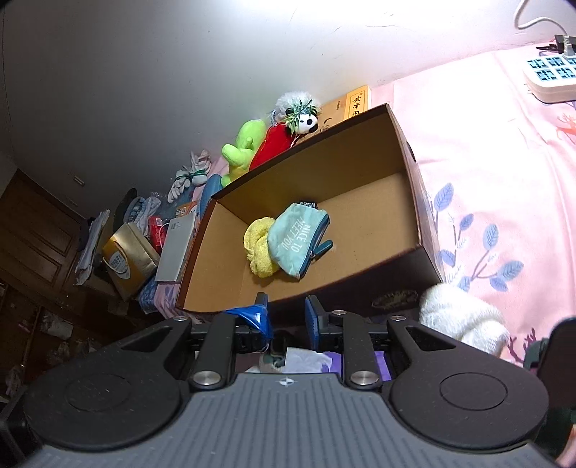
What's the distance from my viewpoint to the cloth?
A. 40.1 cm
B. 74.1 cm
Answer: A. 40.1 cm
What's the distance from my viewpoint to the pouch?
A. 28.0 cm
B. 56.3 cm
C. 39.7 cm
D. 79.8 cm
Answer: C. 39.7 cm
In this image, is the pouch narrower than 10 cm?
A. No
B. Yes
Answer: B. Yes
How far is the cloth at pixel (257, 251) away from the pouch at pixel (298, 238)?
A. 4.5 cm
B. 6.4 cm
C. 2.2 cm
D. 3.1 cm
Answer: B. 6.4 cm
